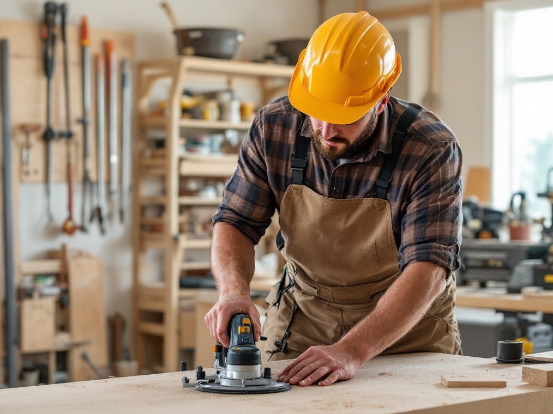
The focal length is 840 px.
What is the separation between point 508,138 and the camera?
233 inches

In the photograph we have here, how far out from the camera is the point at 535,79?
578cm

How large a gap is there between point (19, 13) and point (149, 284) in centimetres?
196

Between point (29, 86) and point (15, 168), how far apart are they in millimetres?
522

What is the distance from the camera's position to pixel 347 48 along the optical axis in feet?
6.73

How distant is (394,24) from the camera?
6.24 meters

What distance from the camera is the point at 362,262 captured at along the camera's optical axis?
2254mm

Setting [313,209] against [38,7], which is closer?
[313,209]

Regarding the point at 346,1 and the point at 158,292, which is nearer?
the point at 158,292

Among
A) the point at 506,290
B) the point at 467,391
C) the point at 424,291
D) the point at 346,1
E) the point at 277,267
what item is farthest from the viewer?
the point at 346,1

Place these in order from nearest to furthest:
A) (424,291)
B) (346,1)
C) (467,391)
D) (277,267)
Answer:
(467,391) < (424,291) < (277,267) < (346,1)

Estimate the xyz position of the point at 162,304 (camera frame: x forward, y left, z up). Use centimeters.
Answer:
(554, 75, -64)

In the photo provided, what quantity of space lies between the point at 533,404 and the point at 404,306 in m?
0.39

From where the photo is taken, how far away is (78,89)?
5.43 meters

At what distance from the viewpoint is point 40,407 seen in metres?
1.58

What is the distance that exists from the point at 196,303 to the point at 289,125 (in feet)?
8.68

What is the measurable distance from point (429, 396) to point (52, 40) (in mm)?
4212

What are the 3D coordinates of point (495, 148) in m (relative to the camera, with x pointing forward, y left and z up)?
(5.84, -1.52, 0.40)

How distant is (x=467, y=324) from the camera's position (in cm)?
416

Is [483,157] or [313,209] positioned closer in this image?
[313,209]

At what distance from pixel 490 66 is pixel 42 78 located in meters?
3.00

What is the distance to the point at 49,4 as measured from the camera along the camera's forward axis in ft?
17.1

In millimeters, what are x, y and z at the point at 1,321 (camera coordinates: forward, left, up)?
(5137, 1678, -702)
